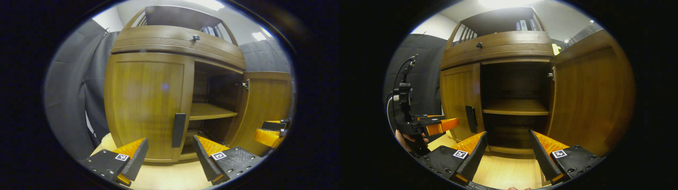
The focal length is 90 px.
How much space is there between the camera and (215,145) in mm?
86

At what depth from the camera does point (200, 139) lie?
0.11 metres

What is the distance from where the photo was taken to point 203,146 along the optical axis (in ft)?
0.30

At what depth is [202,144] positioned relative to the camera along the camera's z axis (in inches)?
3.78

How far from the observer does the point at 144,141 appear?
118 mm

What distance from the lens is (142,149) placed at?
9.7cm

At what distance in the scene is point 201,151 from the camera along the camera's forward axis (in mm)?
79

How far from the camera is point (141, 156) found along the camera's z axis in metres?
0.09

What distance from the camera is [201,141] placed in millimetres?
105
